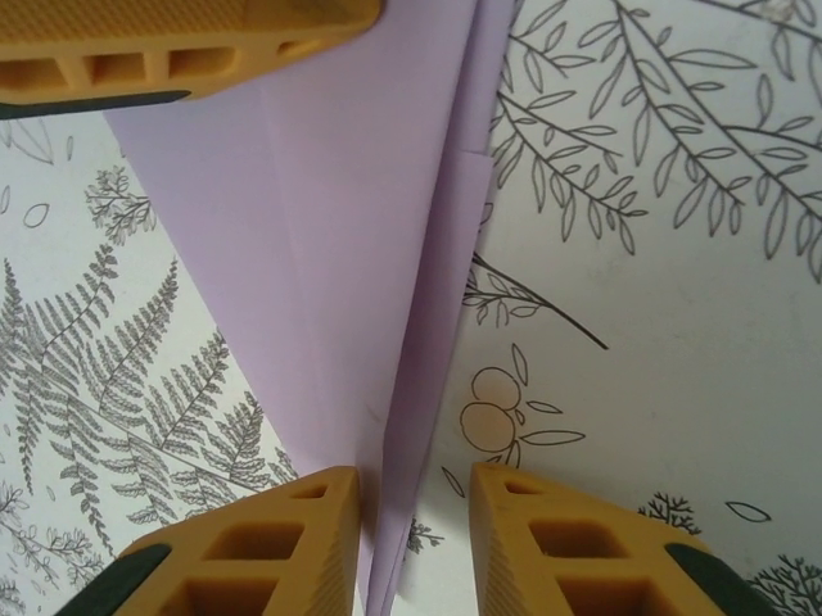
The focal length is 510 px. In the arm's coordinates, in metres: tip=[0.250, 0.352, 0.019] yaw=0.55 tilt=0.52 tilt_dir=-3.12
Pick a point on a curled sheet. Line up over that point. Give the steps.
Curled sheet: pixel (292, 182)
Where the gripper would land: (425, 479)
Offset right in the picture ≈ -0.028 m
Offset up in the picture ≈ 0.056 m
Picture right, in the arm's axes = (cos(yaw), sin(yaw)) = (cos(0.55), sin(0.55)) = (0.853, 0.523)
Picture up, in the arm's axes = (-sin(yaw), cos(yaw)) = (-0.523, 0.853)
Move = offset right × picture right + offset up × picture up = -0.028 × (0.853, 0.523) + 0.056 × (-0.523, 0.853) = (-0.053, 0.033) m
Goal = tip + move = (0.250, 0.352) + (-0.053, 0.033) = (0.197, 0.385) m
Length of the move = √((-0.053)² + 0.033²) = 0.062 m
Already lined up (within 0.02 m)? 0.062 ≥ 0.02, so no
